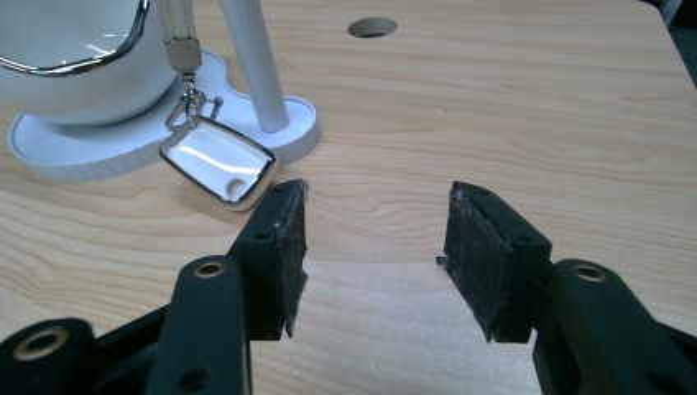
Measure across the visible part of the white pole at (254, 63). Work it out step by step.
True size: about 1.9 cm
Edge pixels: (242, 67), (274, 58)
Apparent size = sqrt((274 - 242)^2 + (67 - 58)^2) = 33 px
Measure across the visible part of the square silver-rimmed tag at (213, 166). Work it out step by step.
True size: about 3.8 cm
Edge pixels: (200, 185), (239, 132)
Apparent size = sqrt((239 - 200)^2 + (185 - 132)^2) = 66 px
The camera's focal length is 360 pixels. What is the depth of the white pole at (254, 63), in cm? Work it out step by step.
Depth = focal length * true size / apparent size = 360 * 1.9 / 33 = 20.7 cm
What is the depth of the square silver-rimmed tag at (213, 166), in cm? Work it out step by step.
Depth = focal length * true size / apparent size = 360 * 3.8 / 66 = 20.7 cm
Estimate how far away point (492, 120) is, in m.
0.24
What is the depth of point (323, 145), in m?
0.24
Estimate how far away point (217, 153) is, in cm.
20.9
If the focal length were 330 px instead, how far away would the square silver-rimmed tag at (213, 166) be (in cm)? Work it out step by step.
Depth = focal length * true size / apparent size = 330 * 3.8 / 66 = 19.0 cm
